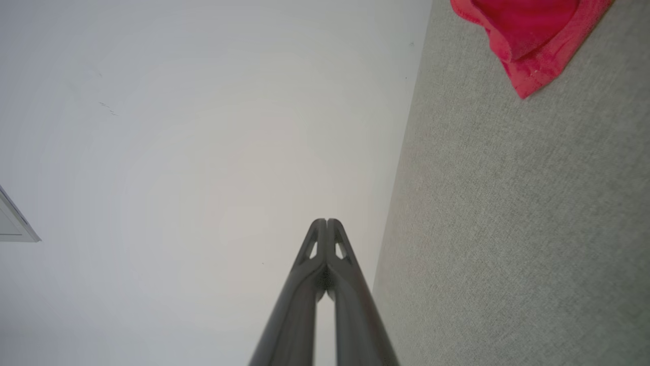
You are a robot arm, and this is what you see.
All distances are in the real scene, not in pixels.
The segment joining the spot at column 143, row 40 and the spot at column 277, row 95 has a length of 28 centimeters.
Between the spot at column 96, row 127 and the spot at column 475, row 309, the one that lies farther from the camera is the spot at column 96, row 127.
Of the spot at column 277, row 95 and the spot at column 230, row 215, the one in front from the camera's view is the spot at column 277, row 95.
The spot at column 499, row 142 lies at roughly 17 centimeters from the camera.
The scene depth at the spot at column 424, row 85 is 30 centimeters.
The estimated depth of the spot at column 143, row 40 from the camera is 48 centimeters.
